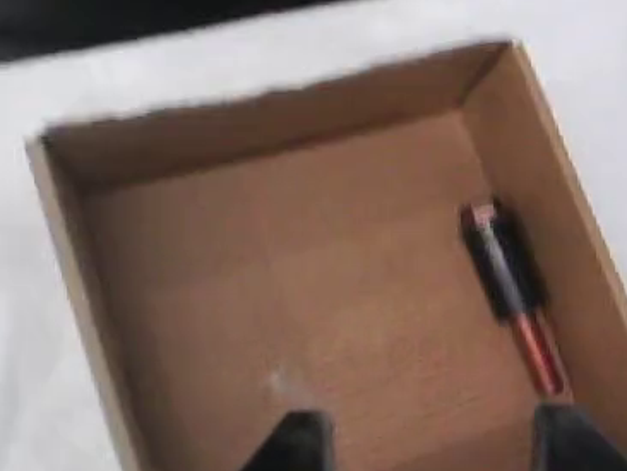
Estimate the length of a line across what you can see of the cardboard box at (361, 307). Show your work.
Actual size: about 14.7 cm
Edge pixels: (107, 412), (591, 214)
Size in pixels = sqrt((591 - 107)^2 + (412 - 214)^2) = 523 px
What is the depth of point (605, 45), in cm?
33.8
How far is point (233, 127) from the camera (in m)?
0.264
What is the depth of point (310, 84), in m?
0.251
